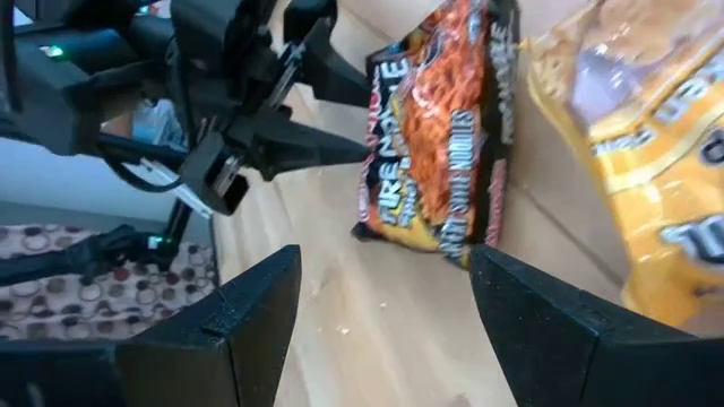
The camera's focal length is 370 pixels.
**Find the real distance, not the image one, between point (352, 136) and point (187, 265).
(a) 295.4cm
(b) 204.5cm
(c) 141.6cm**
a

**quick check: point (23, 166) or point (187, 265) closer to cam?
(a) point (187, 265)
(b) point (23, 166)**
b

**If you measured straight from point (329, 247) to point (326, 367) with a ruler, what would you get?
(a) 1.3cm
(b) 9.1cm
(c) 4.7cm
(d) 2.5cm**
b

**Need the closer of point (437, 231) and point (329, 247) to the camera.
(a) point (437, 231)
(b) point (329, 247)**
a

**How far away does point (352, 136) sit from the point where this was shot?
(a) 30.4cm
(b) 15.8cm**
a

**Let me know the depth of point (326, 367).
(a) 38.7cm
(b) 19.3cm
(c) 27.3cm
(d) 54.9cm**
c

